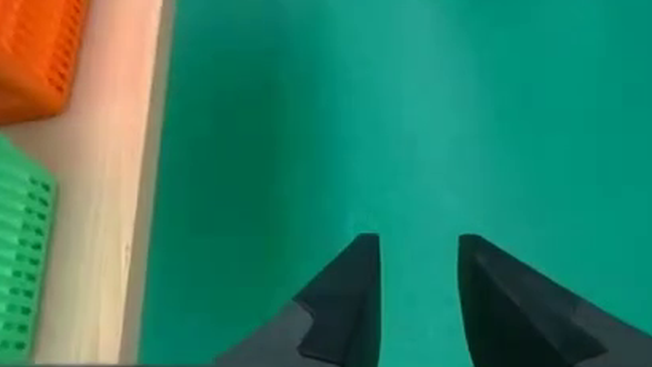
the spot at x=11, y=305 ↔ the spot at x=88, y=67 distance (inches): 4.9
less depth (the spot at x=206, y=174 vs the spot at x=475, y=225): spot at x=475, y=225
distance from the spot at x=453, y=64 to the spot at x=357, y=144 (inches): 3.6
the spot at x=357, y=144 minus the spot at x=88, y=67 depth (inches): 4.1
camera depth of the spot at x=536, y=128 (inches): 13.3
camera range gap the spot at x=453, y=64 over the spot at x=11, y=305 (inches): 6.2
